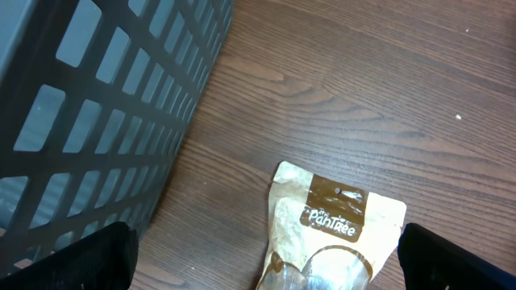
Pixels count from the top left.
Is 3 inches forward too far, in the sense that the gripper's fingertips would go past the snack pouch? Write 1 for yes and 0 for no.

0

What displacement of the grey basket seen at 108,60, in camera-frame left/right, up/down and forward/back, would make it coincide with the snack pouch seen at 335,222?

6.3 inches right / 5.1 inches down / 7.0 inches forward

